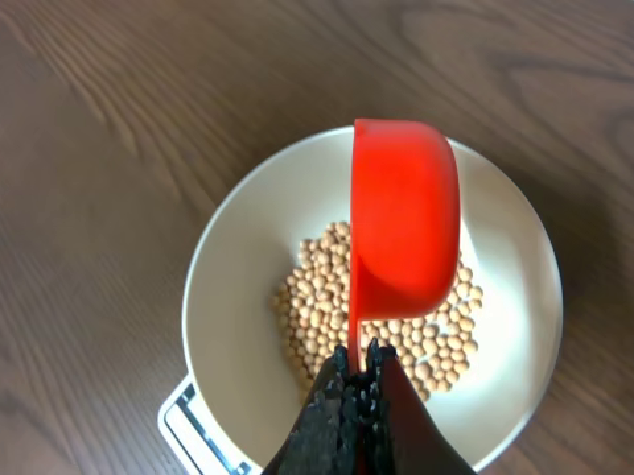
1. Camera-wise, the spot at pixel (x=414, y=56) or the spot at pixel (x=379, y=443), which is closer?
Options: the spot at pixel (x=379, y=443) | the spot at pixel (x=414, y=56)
the spot at pixel (x=379, y=443)
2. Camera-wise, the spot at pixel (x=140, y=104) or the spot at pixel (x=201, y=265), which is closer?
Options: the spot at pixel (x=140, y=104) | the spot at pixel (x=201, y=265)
the spot at pixel (x=201, y=265)
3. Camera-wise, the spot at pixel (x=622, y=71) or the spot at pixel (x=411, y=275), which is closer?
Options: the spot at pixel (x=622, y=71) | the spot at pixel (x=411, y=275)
the spot at pixel (x=411, y=275)
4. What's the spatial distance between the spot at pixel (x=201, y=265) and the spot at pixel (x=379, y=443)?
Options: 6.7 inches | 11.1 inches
6.7 inches
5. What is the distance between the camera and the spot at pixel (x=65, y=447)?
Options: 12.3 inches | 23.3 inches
12.3 inches
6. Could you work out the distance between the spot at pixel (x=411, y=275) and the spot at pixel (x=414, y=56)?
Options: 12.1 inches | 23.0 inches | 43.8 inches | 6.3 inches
12.1 inches
